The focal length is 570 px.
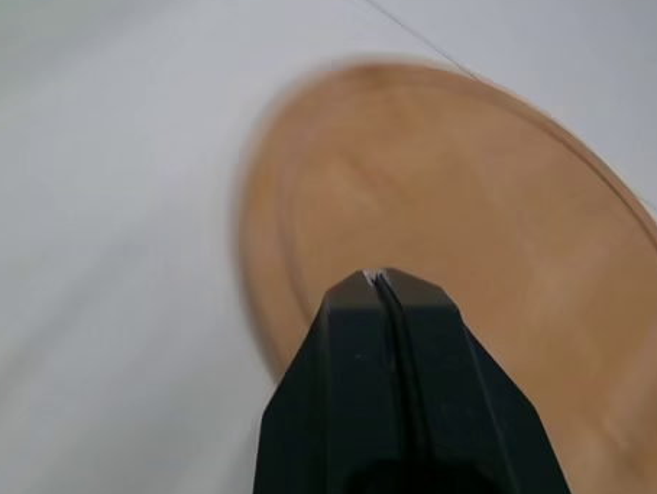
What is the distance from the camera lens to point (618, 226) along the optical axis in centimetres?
25.6

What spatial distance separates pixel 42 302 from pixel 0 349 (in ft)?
0.052

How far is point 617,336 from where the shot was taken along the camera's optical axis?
21.9 cm

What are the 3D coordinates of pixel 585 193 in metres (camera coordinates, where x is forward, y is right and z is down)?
(0.259, 0.118, -0.025)

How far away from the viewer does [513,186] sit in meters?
0.242

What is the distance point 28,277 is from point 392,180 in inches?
5.00

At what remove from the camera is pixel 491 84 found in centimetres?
28.1

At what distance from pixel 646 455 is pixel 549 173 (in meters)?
0.123

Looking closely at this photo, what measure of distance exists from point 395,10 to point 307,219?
0.493 ft

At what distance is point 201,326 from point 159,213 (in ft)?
0.126

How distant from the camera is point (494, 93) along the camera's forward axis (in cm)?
27.1

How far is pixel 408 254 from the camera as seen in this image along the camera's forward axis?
0.200 metres

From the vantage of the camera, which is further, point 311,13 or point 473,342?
point 311,13

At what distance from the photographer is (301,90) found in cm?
22.7

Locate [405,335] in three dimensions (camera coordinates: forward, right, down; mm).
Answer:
(71, 10, 11)

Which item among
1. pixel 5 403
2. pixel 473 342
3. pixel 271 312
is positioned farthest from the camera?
pixel 271 312

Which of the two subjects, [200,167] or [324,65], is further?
[324,65]

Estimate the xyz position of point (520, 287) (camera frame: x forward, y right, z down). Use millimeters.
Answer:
(213, 72, 15)

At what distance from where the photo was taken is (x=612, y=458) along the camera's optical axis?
187mm

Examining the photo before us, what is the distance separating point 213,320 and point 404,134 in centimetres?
11.5

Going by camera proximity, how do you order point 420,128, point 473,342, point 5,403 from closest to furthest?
1. point 473,342
2. point 5,403
3. point 420,128

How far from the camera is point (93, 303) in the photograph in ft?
0.523

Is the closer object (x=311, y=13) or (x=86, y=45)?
(x=86, y=45)
